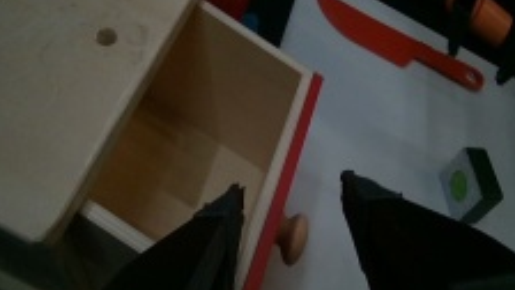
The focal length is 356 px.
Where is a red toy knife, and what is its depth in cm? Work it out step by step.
Pixel: (394, 38)
Opposite edges: (317, 5), (480, 88)
Size in pixels = √((480 - 317)² + (88 - 5)²) = 183 px
Actual size ≈ 17.8 cm
Distance = focal length × actual size / size in pixels = 356 × 17.8 / 183 = 34.6 cm
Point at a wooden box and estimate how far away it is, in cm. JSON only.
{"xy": [95, 60], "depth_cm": 14.1}
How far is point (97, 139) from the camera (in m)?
0.128
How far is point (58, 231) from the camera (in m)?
0.115
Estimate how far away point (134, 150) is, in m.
0.229
